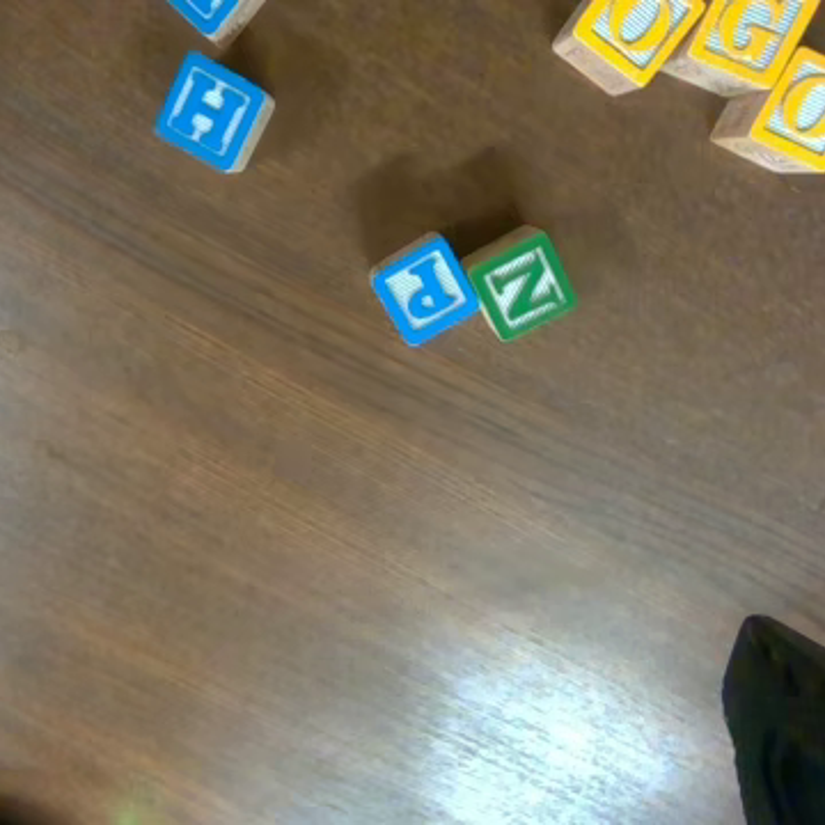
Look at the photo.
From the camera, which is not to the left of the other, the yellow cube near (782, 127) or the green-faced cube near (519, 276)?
the yellow cube
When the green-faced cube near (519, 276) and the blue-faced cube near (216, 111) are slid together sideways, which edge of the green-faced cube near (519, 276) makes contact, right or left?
left
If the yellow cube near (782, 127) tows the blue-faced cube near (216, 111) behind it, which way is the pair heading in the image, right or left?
right
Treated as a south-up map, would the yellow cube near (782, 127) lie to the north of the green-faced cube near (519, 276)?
no
